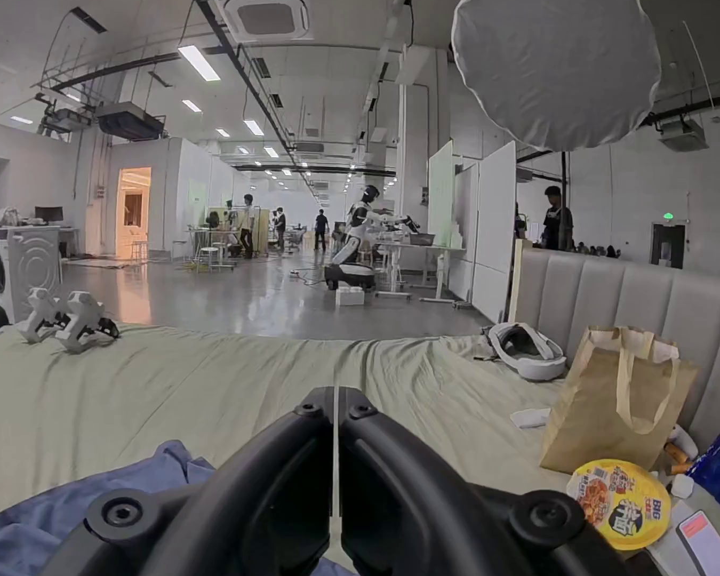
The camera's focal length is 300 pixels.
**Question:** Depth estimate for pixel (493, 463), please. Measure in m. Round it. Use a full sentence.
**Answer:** Pixel (493, 463) sits 0.45 m from the camera.

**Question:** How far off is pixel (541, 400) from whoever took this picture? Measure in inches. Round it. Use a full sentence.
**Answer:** The distance from the camera to pixel (541, 400) is 25 in.

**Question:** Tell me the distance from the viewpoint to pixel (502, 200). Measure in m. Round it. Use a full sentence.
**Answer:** Pixel (502, 200) appears at a camera distance of 2.69 m.

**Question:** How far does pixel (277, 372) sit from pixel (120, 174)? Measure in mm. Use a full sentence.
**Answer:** From pixel (120, 174) to pixel (277, 372) it is 7847 mm.

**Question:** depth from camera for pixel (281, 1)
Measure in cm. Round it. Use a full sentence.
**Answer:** In this image, the depth of pixel (281, 1) is roughly 209 cm.

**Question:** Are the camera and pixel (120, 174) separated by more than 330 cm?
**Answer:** Yes.

